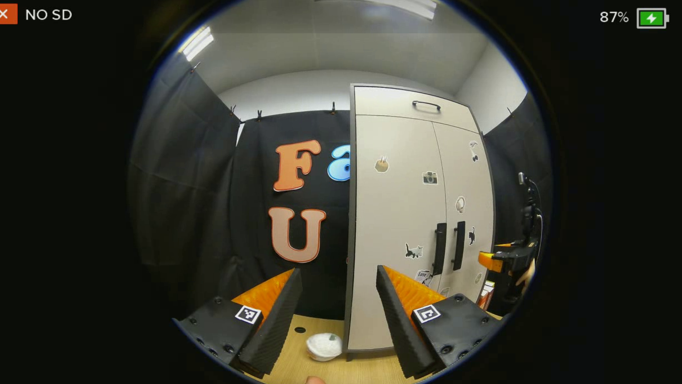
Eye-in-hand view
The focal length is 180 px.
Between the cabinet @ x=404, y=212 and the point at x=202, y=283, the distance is 89.0 cm.
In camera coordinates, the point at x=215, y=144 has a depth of 78.0 cm.
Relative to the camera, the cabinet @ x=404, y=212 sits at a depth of 40.8 cm.
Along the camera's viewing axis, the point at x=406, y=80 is 165.8 cm out.
